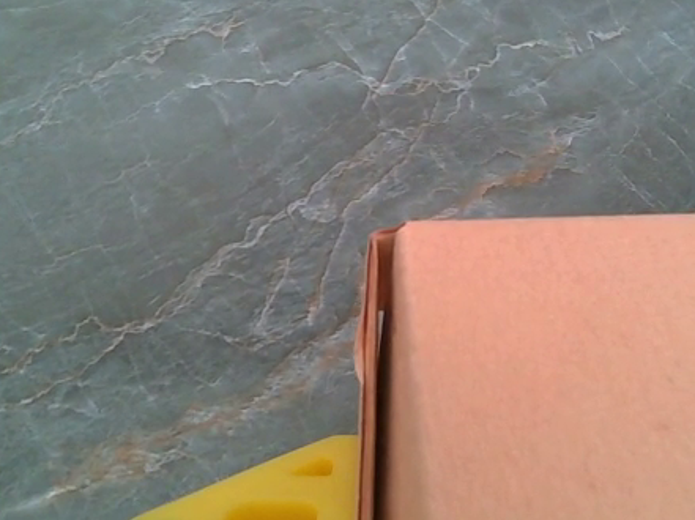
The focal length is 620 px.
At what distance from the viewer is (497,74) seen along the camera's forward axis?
7.89 inches

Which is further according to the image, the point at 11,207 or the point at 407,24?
the point at 407,24

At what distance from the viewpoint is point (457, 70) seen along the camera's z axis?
200 mm

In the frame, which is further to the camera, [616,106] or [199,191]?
[616,106]

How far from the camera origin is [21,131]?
0.588ft

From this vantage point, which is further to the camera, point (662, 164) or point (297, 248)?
point (662, 164)

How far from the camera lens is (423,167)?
0.186 m

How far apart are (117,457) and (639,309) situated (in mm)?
132

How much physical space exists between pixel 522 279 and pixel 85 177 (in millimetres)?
149

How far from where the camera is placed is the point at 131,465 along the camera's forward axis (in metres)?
0.151

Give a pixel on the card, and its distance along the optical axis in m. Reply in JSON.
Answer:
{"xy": [632, 407], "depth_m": 0.052}

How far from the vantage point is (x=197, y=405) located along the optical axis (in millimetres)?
157

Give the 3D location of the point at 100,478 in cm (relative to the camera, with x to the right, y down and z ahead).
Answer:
(-5.8, 5.1, 14.9)

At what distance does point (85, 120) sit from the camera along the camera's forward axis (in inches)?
7.18

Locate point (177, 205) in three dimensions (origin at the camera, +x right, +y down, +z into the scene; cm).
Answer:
(-4.8, -1.5, 17.5)

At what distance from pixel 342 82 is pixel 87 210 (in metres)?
0.085

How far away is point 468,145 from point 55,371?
131 mm

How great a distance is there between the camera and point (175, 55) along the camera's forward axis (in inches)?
7.59
